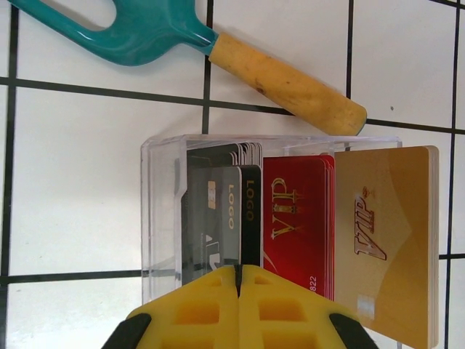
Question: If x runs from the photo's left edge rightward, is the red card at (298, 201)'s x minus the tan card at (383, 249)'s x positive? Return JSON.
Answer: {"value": "no"}

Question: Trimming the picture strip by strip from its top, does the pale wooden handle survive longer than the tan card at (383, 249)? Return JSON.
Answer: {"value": "no"}

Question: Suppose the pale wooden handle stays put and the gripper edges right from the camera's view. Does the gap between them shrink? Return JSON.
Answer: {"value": "yes"}

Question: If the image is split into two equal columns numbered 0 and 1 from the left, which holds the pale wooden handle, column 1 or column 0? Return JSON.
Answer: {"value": "column 1"}

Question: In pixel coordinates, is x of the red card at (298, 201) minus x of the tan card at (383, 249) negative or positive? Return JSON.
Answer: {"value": "negative"}

